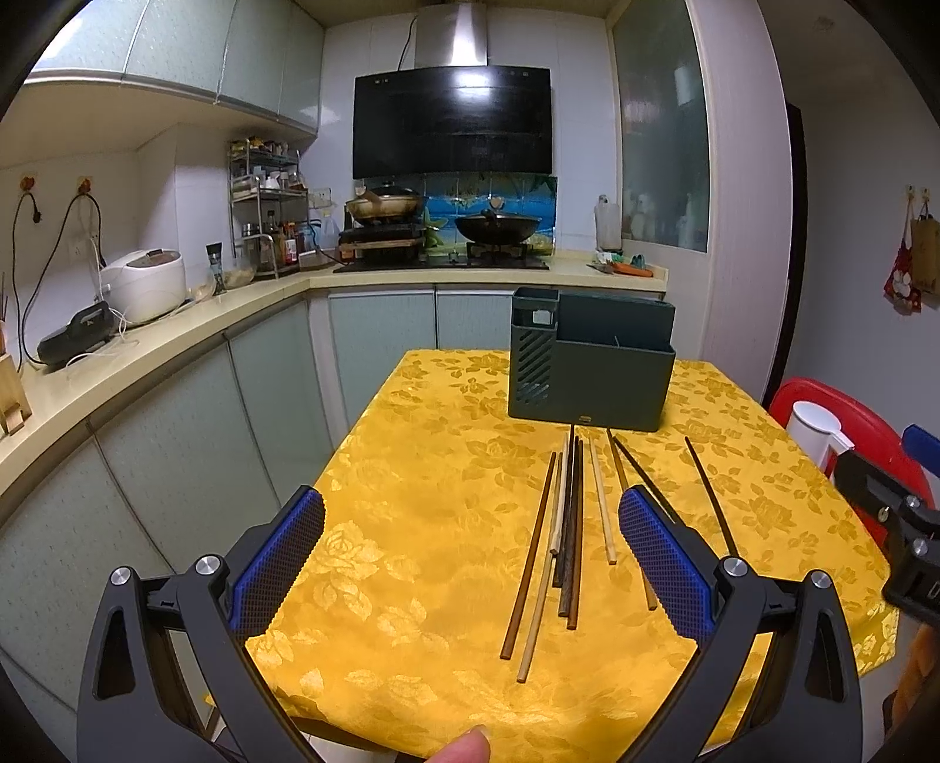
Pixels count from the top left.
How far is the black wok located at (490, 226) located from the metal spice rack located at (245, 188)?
Roughly 95.9 cm.
